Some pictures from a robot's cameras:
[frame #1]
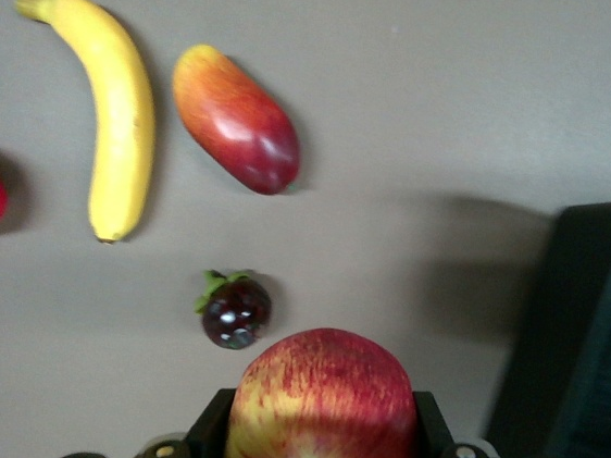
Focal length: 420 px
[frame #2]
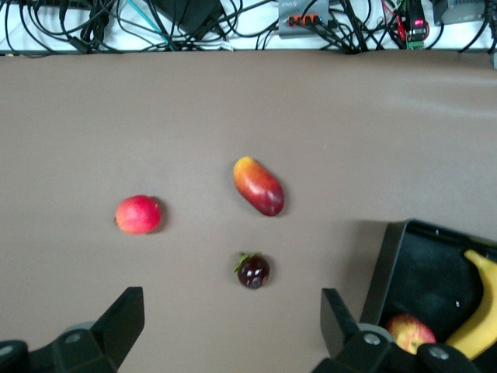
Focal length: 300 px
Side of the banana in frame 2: right.
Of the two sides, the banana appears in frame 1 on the left.
